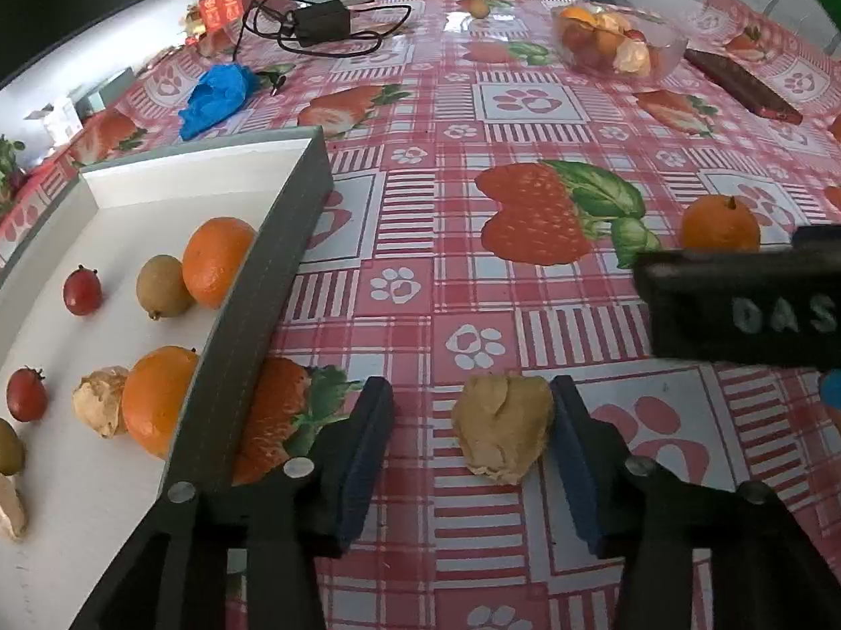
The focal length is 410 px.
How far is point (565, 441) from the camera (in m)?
0.095
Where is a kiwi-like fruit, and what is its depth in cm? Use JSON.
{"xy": [163, 295], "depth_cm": 13.0}
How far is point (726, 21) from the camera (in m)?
0.458
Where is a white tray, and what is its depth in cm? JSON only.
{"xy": [118, 223], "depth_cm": 19.2}
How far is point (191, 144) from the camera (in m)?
0.187
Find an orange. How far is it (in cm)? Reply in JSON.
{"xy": [215, 250], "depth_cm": 12.9}
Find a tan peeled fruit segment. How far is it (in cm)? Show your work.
Position in the image: (502, 416)
Endpoints: (452, 424), (548, 432)
Size in pixels = sqrt((548 - 452)^2 + (432 - 424)^2) = 96 px
Real size: about 2.6 cm
Depth = focal length * real size / size in pixels = 410 * 2.6 / 96 = 11.1 cm
